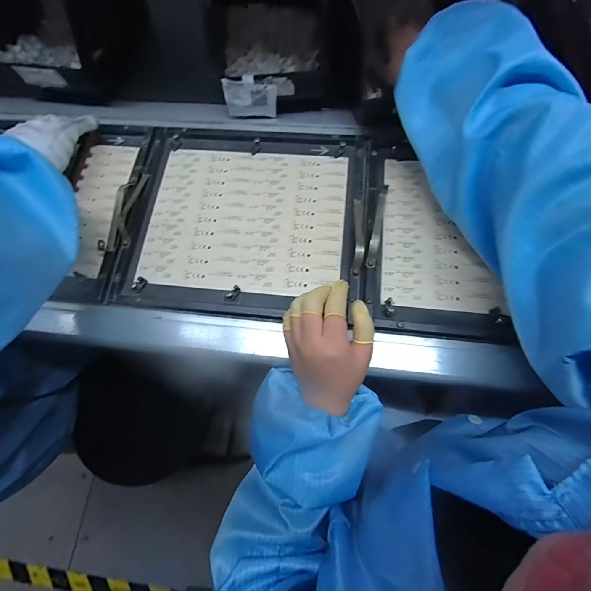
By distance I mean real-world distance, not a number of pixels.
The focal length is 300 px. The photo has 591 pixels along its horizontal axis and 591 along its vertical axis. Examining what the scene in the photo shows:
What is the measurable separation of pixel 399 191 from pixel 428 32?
15.9 centimetres

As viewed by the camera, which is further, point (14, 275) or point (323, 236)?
point (323, 236)

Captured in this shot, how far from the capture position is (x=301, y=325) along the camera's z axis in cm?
28.5

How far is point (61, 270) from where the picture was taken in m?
0.295

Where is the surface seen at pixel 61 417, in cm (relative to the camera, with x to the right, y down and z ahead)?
(-47.2, 24.5, 60.0)

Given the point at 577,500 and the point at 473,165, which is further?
the point at 473,165

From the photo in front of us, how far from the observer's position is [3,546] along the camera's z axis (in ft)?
3.240

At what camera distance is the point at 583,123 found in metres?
0.232

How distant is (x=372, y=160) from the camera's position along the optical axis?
16.41 inches

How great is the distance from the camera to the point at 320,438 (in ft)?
0.867

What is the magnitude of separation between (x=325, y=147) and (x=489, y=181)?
0.227 meters

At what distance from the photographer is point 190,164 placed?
0.432 m

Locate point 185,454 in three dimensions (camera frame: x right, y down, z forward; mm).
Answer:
(-319, 462, 864)

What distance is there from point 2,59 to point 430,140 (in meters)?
0.587

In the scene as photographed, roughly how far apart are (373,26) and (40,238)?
46.0 centimetres

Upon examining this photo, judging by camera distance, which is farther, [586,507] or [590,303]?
[590,303]

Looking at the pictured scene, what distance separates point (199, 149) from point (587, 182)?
0.441 metres

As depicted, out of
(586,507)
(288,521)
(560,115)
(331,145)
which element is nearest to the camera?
(586,507)

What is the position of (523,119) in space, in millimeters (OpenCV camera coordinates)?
(192, -148, 250)

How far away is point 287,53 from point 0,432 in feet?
2.303

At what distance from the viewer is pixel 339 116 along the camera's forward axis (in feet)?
1.404

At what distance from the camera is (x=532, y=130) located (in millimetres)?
245

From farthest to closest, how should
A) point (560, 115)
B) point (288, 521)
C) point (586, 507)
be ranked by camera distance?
point (288, 521)
point (560, 115)
point (586, 507)
